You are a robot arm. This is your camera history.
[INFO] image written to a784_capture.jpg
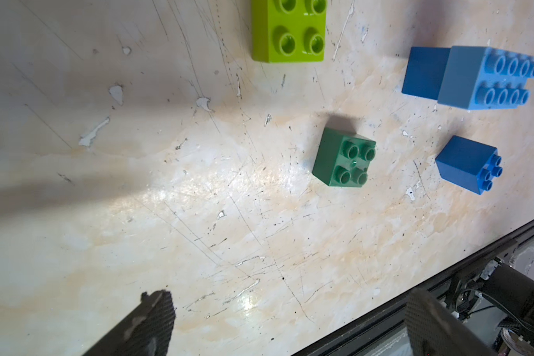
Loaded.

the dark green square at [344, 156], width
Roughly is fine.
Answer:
37 mm
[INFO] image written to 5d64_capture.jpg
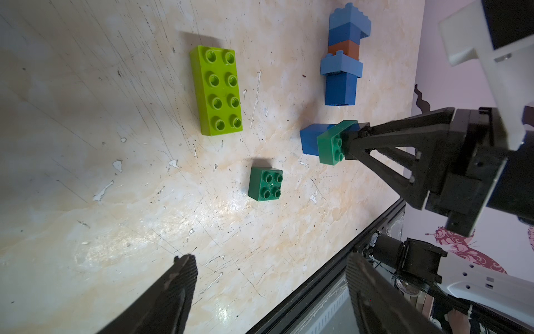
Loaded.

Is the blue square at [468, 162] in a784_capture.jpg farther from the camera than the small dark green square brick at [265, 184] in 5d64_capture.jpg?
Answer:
Yep
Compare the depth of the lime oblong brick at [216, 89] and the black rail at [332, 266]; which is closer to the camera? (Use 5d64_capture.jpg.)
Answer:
The lime oblong brick
